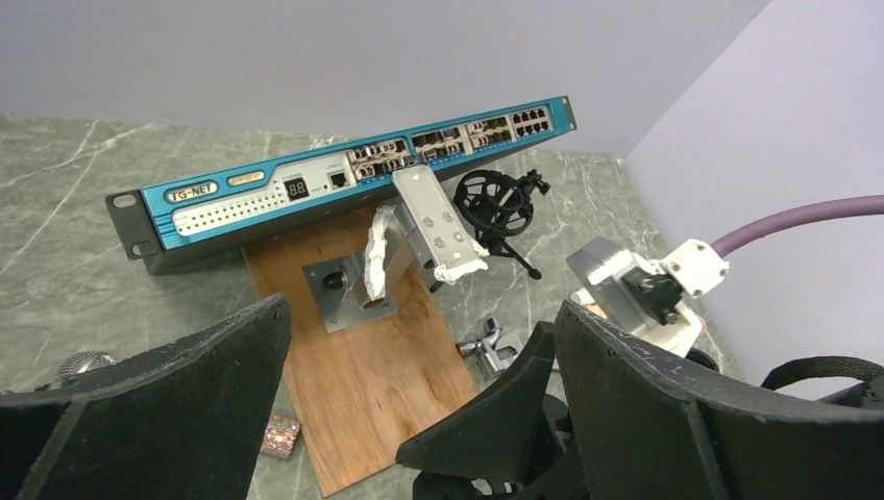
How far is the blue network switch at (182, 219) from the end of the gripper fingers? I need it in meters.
About 0.227 m.

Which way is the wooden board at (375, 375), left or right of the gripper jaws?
Left.

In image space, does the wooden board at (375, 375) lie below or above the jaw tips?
Below.

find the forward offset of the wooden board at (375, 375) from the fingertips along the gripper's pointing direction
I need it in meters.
About 0.150 m.

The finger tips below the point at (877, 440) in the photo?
No.

